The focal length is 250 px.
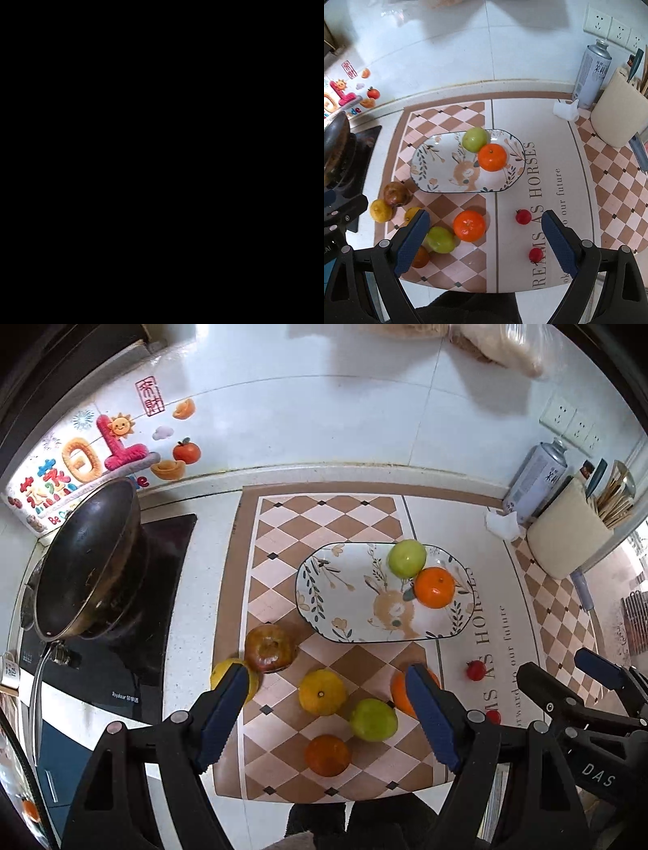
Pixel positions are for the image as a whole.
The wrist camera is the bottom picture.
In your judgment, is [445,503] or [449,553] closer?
[449,553]

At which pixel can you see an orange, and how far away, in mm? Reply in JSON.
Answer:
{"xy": [435, 587], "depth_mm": 326}

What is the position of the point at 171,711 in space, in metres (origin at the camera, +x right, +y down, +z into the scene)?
(-0.238, 0.172, 0.300)

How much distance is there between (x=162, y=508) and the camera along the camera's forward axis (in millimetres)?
465

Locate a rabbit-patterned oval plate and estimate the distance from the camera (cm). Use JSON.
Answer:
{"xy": [344, 583], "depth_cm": 37.9}

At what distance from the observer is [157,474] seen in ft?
1.326

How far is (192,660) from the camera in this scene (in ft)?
1.096

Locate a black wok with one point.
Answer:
(85, 563)

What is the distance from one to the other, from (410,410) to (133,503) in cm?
47.7

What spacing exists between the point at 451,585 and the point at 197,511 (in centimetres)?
49.8

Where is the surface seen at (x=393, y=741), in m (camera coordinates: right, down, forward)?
(0.093, 0.197, 0.294)

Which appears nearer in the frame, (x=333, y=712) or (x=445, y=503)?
(x=333, y=712)

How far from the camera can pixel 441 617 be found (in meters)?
0.355

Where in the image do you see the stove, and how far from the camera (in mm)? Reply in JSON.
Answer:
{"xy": [162, 551], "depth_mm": 410}

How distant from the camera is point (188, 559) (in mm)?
406

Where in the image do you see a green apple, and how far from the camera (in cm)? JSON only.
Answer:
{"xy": [407, 558], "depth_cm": 34.0}

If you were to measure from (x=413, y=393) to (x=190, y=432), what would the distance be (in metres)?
0.405

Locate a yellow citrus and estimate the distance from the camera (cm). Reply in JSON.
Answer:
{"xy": [322, 692], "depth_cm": 26.9}

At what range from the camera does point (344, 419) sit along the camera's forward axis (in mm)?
353

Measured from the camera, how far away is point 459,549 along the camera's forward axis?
1.383 ft

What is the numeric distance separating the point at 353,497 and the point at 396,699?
1.235 ft

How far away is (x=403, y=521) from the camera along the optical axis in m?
0.444

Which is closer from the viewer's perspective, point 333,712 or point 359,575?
point 333,712
